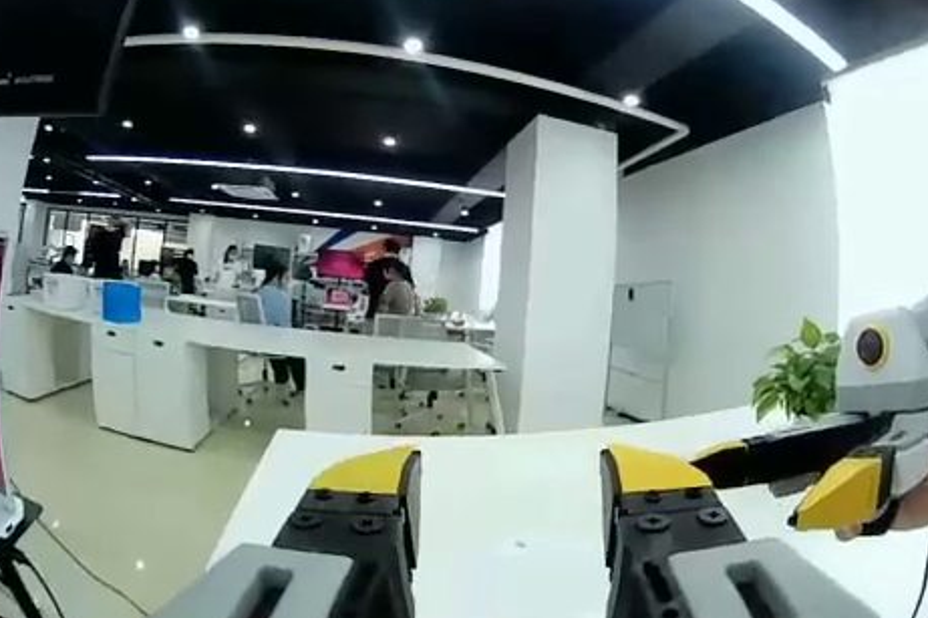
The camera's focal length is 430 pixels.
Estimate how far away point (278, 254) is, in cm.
505.8
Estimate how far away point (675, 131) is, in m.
3.262
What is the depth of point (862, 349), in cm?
18.0
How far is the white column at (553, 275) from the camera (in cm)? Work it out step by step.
Real size ≈ 82.2 cm
Opposite edges: (503, 272), (613, 280)
Size in the image = √((613 - 503)² + (280 - 272)²) = 110 px
Depth = focal length × real size / size in the image = 430 × 82.2 / 110 = 321.3 cm
